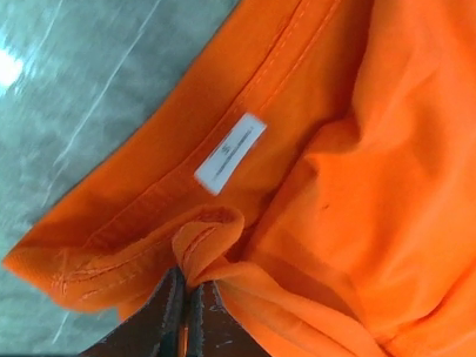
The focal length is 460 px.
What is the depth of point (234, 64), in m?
0.15
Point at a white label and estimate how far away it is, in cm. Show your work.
Position in the image: (214, 174)
Endpoints: (204, 186), (258, 119)
Size in the image = sqrt((258 - 204)^2 + (186 - 119)^2) = 86 px
True size ≈ 3.0 cm
Depth = focal length * true size / size in the image = 460 * 3.0 / 86 = 16.0 cm
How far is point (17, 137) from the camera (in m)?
0.15
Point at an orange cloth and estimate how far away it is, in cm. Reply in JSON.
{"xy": [399, 228], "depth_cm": 19.2}
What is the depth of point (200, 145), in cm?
16.4
